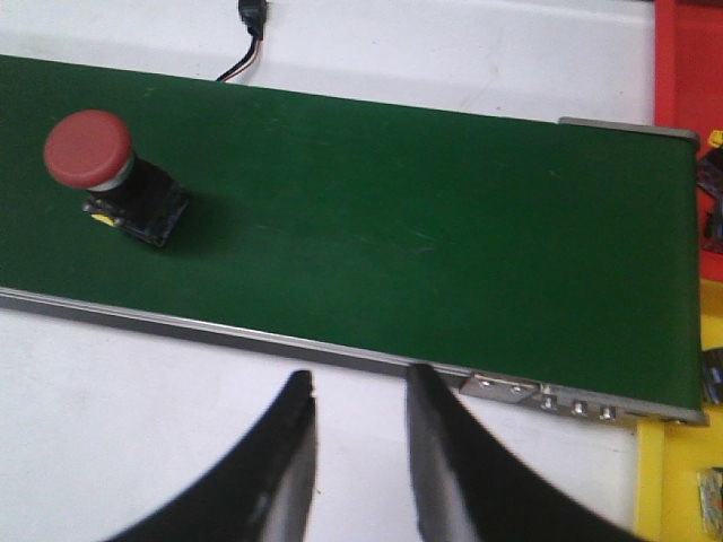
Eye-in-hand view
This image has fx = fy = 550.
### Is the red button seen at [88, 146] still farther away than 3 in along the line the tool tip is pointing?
yes

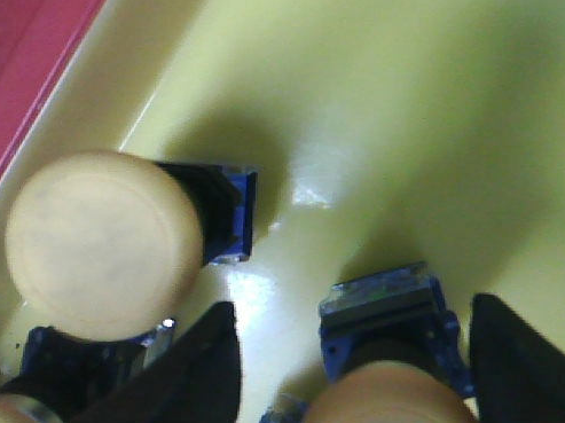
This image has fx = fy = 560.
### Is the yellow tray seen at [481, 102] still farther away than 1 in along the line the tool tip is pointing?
yes

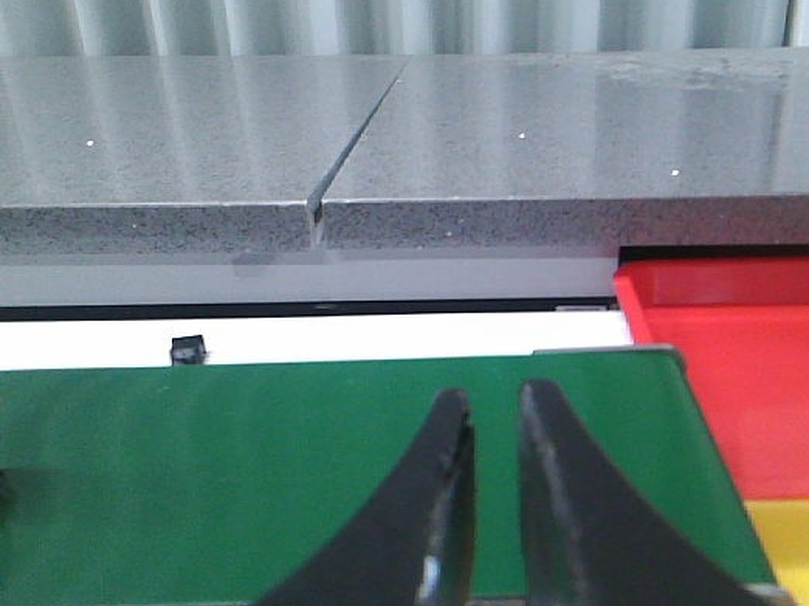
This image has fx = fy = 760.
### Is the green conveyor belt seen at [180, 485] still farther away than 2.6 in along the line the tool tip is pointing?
yes

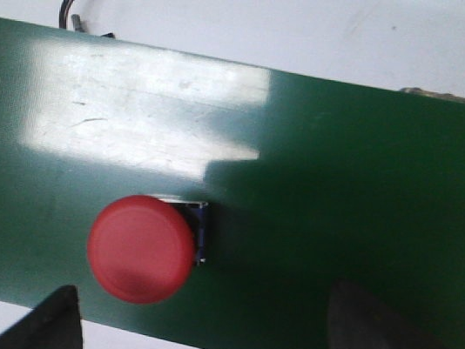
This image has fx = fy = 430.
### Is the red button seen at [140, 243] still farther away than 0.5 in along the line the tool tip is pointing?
yes

